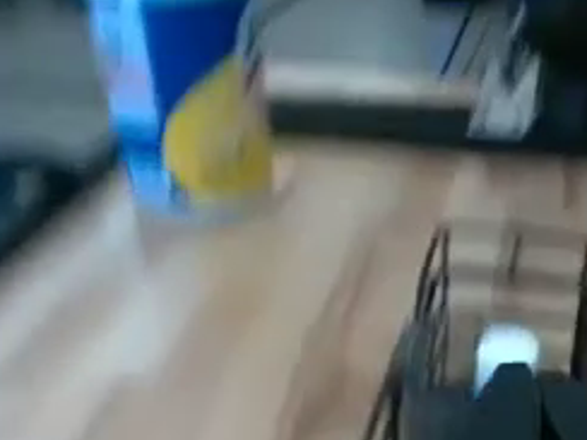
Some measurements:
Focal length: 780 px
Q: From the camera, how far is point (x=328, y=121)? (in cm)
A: 70.1 centimetres
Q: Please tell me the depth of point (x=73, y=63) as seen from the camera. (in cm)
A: 353.2 centimetres
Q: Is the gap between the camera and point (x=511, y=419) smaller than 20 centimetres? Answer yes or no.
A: yes
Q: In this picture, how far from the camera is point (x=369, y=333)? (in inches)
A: 17.9 inches
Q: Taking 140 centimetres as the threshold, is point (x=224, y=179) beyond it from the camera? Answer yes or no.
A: no
